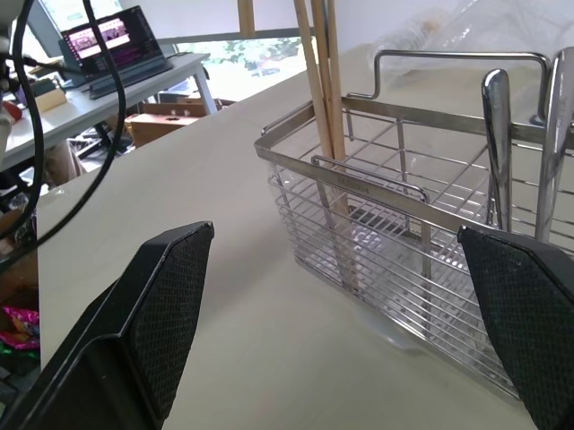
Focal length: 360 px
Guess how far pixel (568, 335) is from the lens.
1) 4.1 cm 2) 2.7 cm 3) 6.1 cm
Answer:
3) 6.1 cm
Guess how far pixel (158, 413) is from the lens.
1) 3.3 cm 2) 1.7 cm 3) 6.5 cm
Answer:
3) 6.5 cm
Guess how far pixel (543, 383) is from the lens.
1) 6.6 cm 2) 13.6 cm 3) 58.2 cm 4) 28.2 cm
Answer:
1) 6.6 cm
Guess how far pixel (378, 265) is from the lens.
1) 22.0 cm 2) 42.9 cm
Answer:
1) 22.0 cm
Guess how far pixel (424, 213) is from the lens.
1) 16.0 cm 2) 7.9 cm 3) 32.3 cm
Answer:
1) 16.0 cm
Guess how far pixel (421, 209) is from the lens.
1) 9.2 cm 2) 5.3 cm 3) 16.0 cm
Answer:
3) 16.0 cm
